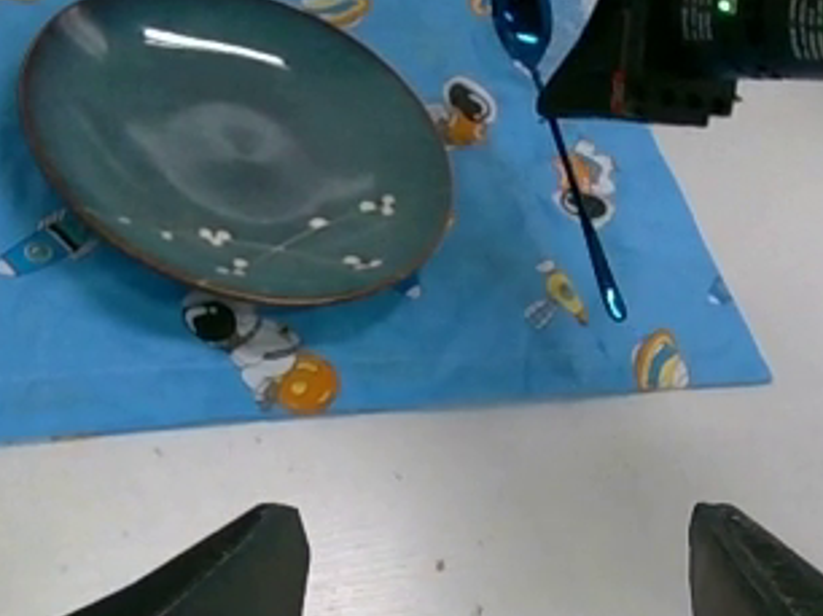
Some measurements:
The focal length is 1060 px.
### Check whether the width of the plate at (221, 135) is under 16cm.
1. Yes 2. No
2

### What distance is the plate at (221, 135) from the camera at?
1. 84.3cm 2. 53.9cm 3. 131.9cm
2

